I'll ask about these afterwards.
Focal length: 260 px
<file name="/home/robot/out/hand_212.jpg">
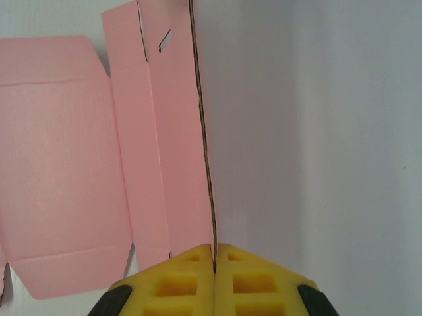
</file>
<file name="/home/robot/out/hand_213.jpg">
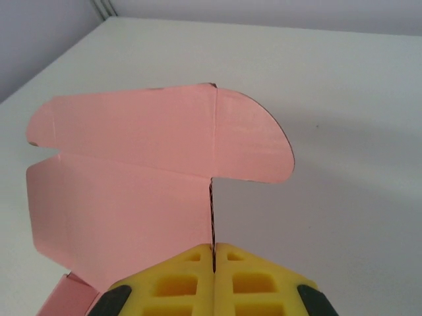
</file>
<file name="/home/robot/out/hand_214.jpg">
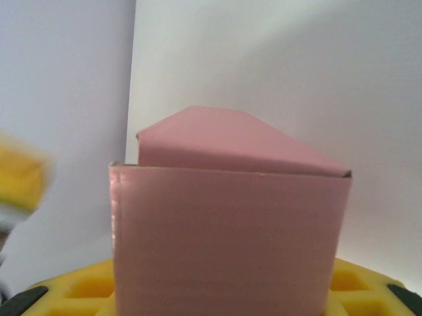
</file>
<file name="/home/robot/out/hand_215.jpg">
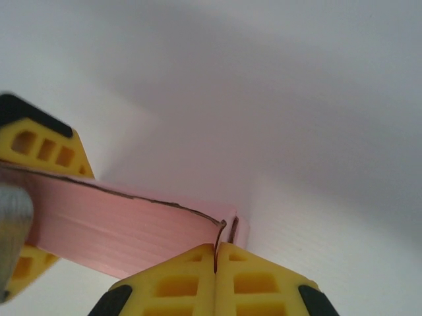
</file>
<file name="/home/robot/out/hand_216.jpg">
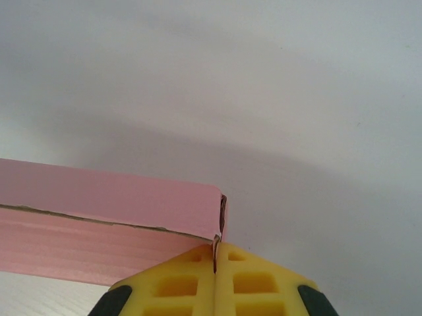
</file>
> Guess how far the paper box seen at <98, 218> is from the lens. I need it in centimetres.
8.4 centimetres
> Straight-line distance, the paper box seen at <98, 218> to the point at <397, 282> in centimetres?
20.4 centimetres
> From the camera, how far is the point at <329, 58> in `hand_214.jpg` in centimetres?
15.8 centimetres
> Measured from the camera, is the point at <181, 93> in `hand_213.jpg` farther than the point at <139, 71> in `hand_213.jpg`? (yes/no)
no
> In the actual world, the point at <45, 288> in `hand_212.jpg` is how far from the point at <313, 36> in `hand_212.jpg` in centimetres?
33.9 centimetres
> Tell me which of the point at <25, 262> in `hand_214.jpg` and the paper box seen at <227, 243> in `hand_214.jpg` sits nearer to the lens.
the paper box seen at <227, 243> in `hand_214.jpg`
